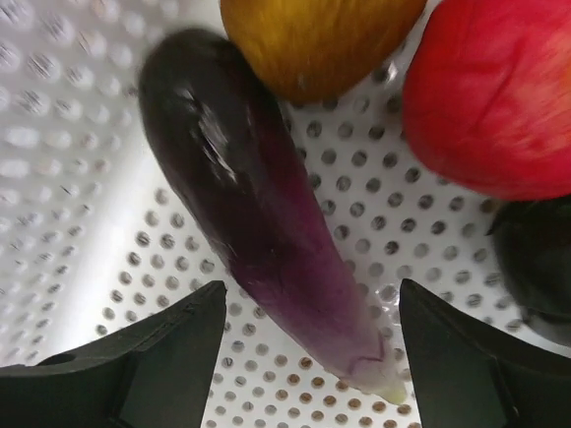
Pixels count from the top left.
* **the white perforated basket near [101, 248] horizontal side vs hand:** Left.
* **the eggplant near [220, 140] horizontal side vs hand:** Left.
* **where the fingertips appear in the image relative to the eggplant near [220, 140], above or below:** Below.
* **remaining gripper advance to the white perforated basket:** 31 mm.
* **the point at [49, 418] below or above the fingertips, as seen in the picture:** Below.
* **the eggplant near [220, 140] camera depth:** 111 mm.
